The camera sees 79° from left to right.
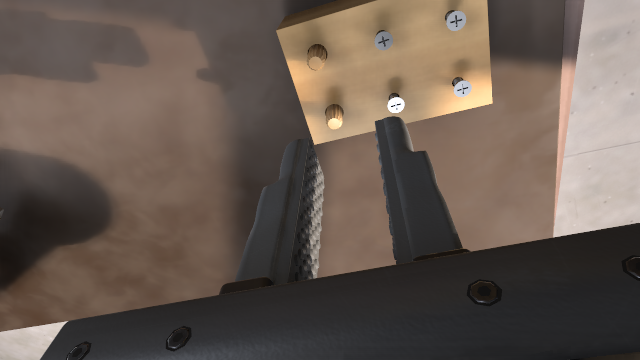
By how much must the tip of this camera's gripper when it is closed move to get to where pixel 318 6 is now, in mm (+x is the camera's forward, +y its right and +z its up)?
(42, -12, 75)

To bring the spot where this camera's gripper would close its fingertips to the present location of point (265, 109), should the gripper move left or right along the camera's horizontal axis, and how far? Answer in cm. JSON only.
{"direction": "left", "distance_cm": 4.3}

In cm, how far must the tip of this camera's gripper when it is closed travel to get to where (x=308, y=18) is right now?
6.7

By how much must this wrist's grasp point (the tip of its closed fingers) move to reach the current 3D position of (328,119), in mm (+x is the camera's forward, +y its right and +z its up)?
(29, -7, 17)

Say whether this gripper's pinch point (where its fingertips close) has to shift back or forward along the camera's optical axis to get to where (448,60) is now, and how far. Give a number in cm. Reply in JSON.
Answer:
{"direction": "forward", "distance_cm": 2.4}

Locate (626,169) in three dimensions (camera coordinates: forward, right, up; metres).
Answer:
(1.242, 0.988, 0.034)

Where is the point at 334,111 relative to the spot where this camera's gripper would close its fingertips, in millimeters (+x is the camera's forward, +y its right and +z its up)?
(31, -4, 21)

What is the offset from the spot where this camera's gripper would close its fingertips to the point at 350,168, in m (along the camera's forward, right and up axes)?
(0.095, 0.008, -0.004)

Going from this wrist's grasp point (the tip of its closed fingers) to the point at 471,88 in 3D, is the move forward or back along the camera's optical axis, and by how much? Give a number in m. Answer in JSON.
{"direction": "forward", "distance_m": 0.021}

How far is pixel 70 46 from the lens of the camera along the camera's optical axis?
213mm

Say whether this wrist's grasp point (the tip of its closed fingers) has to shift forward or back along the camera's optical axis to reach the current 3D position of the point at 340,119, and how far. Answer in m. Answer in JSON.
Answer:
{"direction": "forward", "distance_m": 0.029}

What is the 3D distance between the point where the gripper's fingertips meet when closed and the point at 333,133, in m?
0.049

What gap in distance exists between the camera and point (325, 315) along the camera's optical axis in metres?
0.061

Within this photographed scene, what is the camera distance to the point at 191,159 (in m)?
0.249

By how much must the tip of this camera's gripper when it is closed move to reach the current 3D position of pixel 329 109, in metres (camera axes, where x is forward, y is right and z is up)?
(0.035, -0.006, 0.023)

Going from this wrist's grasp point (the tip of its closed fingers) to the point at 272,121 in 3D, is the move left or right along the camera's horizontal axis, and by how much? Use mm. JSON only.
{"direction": "left", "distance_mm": 40}

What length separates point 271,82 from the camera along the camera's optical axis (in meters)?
0.218

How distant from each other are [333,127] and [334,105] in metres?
0.014
